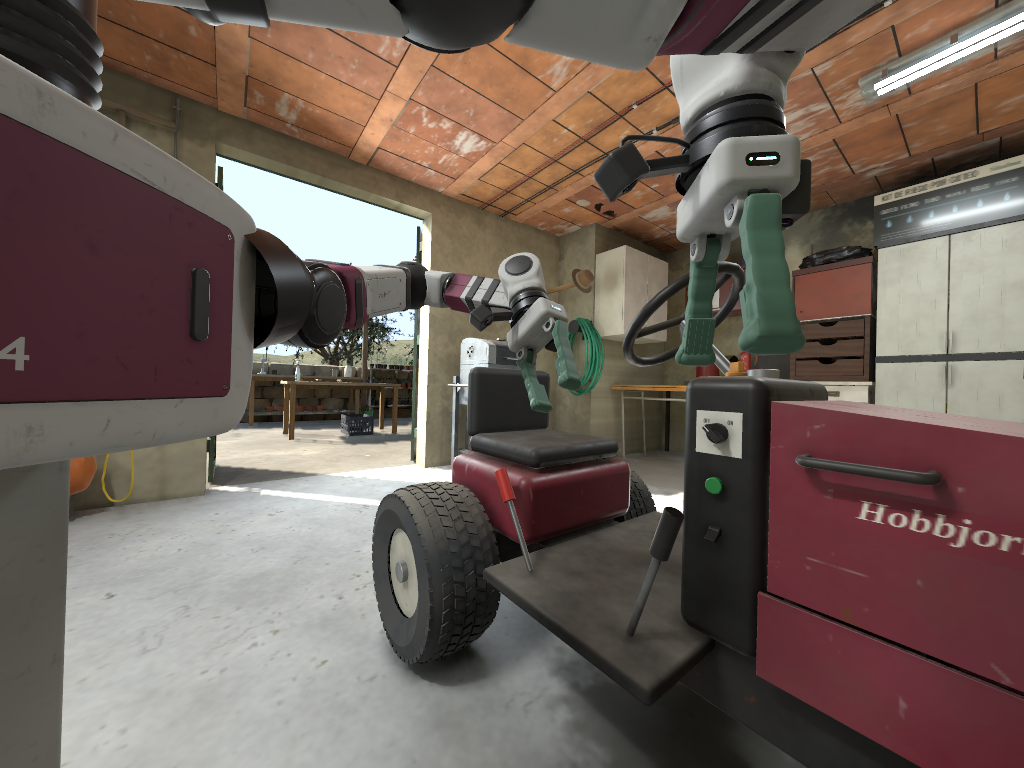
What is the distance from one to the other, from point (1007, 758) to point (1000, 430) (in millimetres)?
351

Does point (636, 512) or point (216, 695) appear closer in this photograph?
point (216, 695)

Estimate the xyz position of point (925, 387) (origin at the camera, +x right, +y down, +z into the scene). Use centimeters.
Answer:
(299.8, 2.5, 267.4)

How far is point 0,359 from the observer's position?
0.174 m

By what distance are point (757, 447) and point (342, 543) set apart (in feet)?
5.904

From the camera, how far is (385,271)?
1.857 feet

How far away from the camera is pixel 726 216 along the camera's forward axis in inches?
9.28

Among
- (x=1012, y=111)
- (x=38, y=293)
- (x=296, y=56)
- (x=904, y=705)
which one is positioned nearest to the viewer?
(x=38, y=293)

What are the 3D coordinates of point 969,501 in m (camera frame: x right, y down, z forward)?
(0.510, 0.131, 0.411)

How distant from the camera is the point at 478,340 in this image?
3094mm

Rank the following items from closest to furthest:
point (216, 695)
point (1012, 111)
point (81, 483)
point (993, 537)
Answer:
point (993, 537) < point (216, 695) < point (81, 483) < point (1012, 111)

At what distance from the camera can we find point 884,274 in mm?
2857

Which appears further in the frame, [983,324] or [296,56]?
[983,324]

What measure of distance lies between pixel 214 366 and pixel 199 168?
3095 mm

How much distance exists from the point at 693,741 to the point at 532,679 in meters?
0.381

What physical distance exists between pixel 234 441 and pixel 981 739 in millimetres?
5714

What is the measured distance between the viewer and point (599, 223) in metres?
3.992

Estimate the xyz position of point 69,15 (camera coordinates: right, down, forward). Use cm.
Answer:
(-26.7, -22.2, 22.3)

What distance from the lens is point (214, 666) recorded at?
0.989m

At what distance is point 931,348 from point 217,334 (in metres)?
4.028

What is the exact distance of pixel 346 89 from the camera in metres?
2.259

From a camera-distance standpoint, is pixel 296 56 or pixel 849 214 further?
pixel 849 214

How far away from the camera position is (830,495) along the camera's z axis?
506 mm
